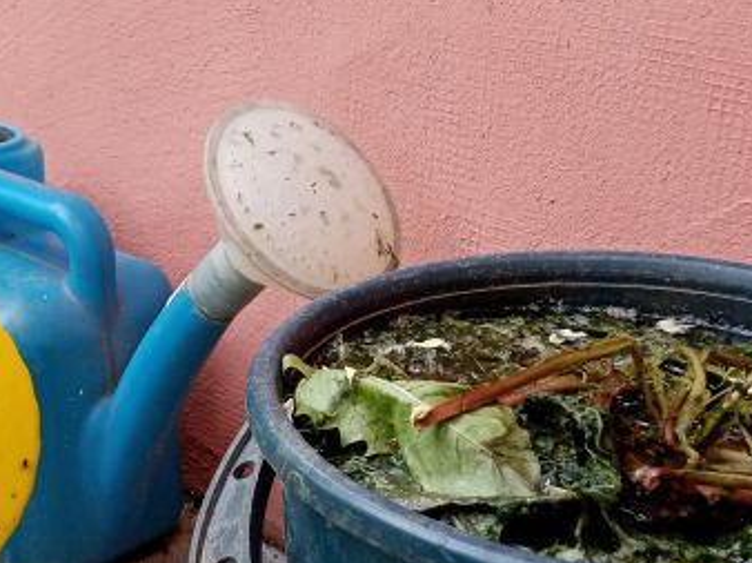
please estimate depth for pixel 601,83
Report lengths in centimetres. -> 100.0 centimeters
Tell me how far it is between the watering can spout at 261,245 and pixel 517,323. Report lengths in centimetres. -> 17.6 centimeters
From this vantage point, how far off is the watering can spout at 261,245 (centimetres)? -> 97.4 centimeters
